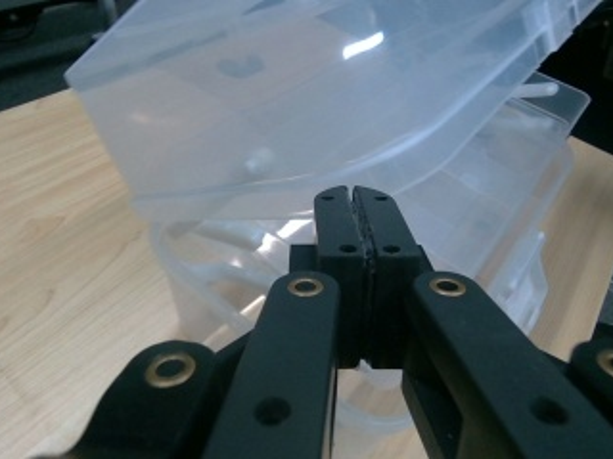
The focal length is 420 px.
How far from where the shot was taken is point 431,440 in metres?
0.071

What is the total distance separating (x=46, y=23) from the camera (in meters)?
1.883

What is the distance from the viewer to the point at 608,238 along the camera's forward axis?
435mm

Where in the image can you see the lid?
(317, 106)

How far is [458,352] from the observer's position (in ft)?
0.198

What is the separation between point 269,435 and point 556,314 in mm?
391

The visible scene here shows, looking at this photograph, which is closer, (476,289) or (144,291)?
(476,289)

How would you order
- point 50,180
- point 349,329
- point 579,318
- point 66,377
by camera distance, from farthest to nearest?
point 50,180 > point 579,318 > point 66,377 > point 349,329

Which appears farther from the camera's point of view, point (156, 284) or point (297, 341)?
point (156, 284)

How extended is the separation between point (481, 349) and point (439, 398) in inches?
0.78

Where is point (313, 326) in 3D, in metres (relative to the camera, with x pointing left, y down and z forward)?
(-0.001, 0.016, 0.067)

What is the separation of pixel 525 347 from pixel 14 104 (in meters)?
1.861

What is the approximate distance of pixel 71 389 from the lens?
0.279 m

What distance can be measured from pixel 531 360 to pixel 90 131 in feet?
1.612

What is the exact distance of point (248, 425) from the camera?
1.95 inches

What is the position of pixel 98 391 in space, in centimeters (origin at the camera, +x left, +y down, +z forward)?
(13.8, 10.8, 28.0)

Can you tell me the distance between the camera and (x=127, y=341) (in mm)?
304

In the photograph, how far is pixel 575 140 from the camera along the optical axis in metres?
0.557
